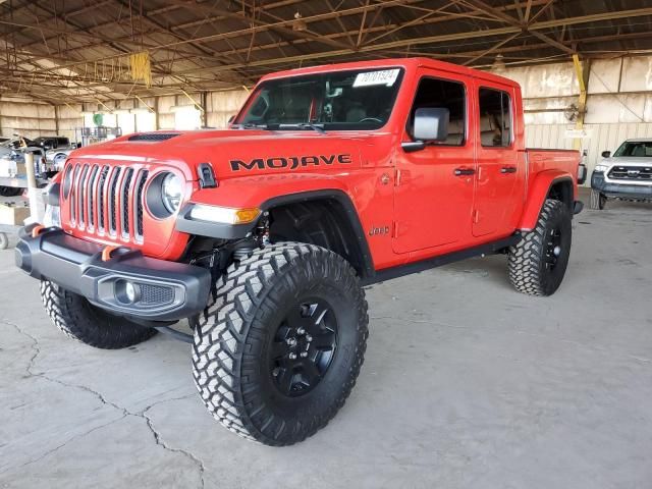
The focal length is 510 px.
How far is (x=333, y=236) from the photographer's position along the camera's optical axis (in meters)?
2.58

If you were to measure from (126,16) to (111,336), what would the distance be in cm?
1697

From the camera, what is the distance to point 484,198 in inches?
138

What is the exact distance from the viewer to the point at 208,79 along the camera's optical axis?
22.4m

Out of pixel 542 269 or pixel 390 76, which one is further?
pixel 542 269

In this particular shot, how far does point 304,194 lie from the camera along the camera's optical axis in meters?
2.15

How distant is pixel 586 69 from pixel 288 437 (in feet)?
56.0

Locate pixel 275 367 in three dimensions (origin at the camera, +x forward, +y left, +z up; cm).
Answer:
(217, 21, -52)

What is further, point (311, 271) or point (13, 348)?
point (13, 348)

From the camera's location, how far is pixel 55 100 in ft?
111

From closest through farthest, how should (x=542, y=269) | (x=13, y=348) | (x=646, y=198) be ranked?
(x=13, y=348)
(x=542, y=269)
(x=646, y=198)

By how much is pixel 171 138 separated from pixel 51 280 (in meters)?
0.84

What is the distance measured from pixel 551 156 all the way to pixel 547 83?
14207 mm

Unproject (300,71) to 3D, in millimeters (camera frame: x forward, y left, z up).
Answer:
(3367, 171, 1140)

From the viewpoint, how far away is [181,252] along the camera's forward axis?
2.03 meters

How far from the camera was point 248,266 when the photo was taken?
2043 millimetres

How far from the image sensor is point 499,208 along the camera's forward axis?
3721 mm

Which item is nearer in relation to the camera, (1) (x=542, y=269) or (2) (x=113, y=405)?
(2) (x=113, y=405)

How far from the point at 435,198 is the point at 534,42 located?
14.4 meters

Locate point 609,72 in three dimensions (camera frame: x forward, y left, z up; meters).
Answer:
(15.55, -8.65, 5.23)

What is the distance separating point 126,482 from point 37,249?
1125 mm

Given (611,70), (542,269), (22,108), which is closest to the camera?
(542,269)

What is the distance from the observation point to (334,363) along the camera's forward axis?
7.75ft
